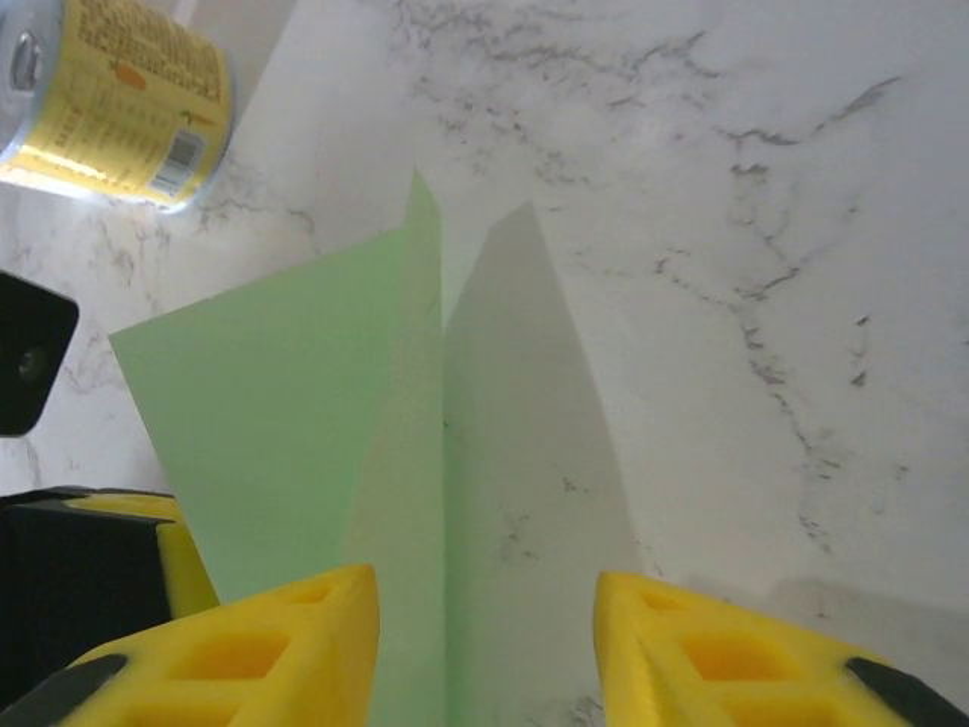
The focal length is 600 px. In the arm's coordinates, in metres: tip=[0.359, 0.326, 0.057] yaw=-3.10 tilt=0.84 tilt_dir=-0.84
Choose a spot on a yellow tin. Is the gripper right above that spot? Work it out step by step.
Yellow tin: pixel (115, 97)
Spot straight below the gripper: (602, 568)
Error right in the picture ≈ -0.153 m
Error up in the picture ≈ 0.146 m
Picture right, in the arm's axes = (cos(yaw), sin(yaw)) = (cos(-3.10), sin(-3.10)) = (-0.999, -0.042)
Picture up, in the arm's axes = (-sin(yaw), cos(yaw)) = (0.042, -0.999)
Move = error right * picture right + error up * picture up = -0.153 * (-0.999, -0.042) + 0.146 * (0.042, -0.999) = (0.159, -0.139) m
Target = tip + move = (0.359, 0.326) + (0.159, -0.139) = (0.518, 0.187) m
Length of the move = sqrt(0.159^2 + (-0.139)^2) = 0.211 m
Lined up (within 0.02 m)? 0.211 >= 0.02, so no
